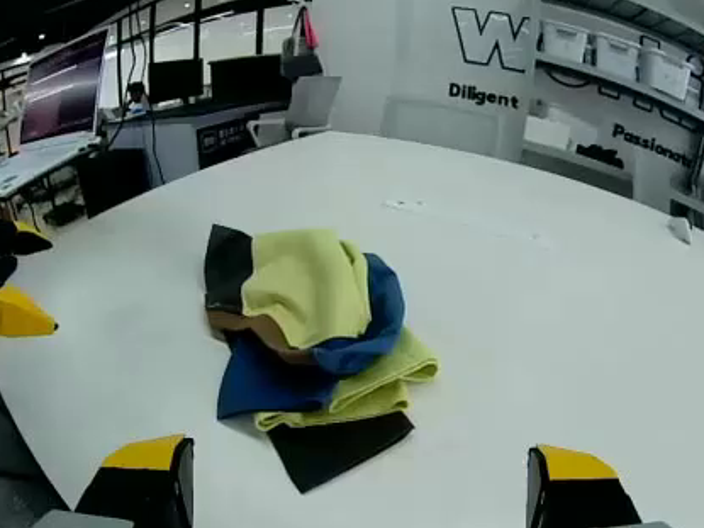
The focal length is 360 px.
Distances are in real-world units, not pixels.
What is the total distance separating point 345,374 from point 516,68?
2.736m

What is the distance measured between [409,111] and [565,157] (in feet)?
3.649

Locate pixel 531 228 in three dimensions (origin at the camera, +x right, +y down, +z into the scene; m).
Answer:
(0.303, -0.063, 0.548)

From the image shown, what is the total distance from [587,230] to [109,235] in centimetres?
83.7

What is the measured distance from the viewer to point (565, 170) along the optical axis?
70.99 inches

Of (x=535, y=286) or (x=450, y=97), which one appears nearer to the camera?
(x=535, y=286)

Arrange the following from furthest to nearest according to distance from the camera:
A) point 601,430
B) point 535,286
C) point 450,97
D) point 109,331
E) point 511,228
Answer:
1. point 450,97
2. point 511,228
3. point 535,286
4. point 109,331
5. point 601,430

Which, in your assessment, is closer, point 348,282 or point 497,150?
point 348,282

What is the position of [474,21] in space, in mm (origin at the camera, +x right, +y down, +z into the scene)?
(898, -1825, 2102)

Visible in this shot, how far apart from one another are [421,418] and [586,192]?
2.942ft

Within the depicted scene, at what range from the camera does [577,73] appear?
1.795 m

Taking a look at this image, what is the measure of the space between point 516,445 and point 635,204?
3.350ft

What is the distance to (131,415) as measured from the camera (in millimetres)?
212

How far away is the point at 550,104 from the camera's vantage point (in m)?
1.892

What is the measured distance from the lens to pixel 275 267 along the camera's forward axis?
334mm

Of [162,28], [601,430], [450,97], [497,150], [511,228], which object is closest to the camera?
[601,430]

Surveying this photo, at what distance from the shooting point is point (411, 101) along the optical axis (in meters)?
1.227

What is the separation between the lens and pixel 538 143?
1789 mm

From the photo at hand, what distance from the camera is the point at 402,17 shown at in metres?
2.191

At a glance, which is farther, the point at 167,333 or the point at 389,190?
the point at 389,190

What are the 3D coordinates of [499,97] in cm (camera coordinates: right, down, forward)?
(109.1, -125.4, 229.9)

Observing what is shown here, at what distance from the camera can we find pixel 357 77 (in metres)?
2.459

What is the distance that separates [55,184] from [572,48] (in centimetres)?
465.4
